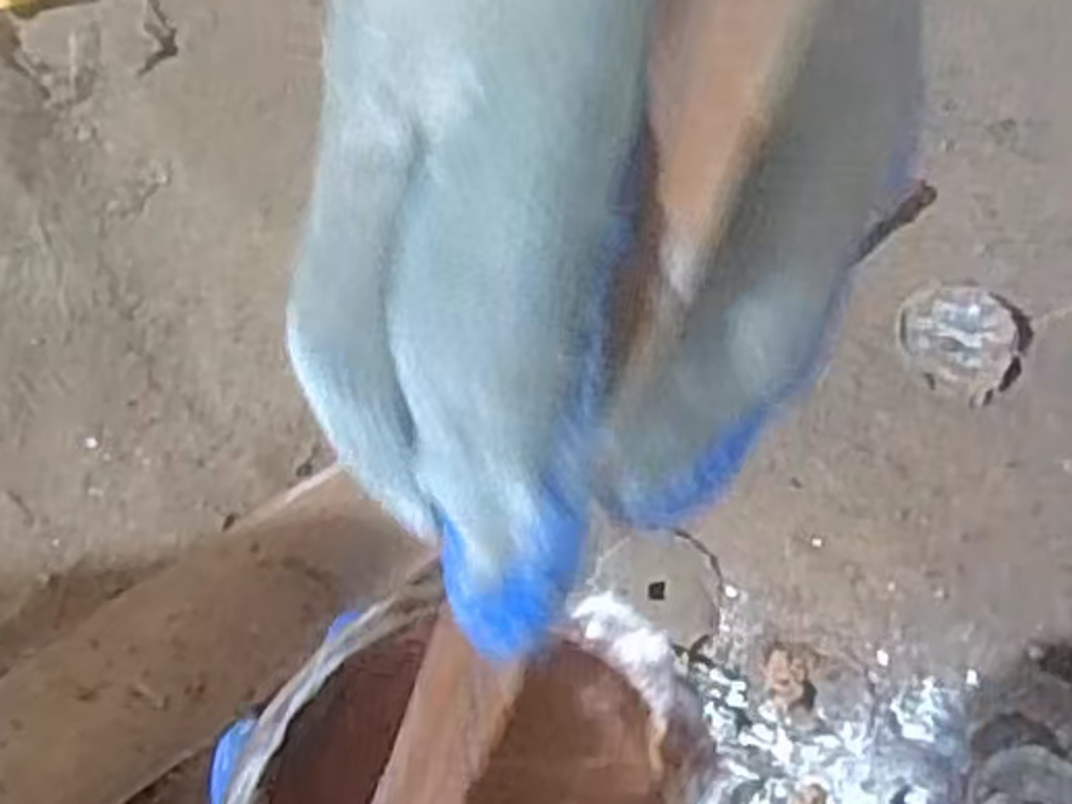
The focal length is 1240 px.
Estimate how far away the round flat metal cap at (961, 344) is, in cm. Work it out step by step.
Edge pixels: (896, 340), (1027, 340)
Physical size ~ 6.2 cm
Size in pixels = 1027 - 896 = 131 px
Depth = focal length * physical size / size in pixels = 1240 * 6.2 / 131 = 58.7 cm
